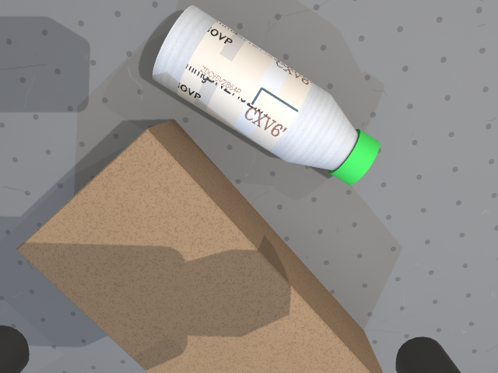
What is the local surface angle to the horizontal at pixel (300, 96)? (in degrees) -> approx. 32°
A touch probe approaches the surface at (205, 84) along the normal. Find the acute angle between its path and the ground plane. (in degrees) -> approx. 68°
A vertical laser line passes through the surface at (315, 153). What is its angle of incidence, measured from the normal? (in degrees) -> approx. 34°
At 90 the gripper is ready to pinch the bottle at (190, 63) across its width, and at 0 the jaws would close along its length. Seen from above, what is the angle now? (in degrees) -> approx. 30°
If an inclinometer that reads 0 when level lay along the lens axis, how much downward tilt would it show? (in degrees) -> approx. 76°
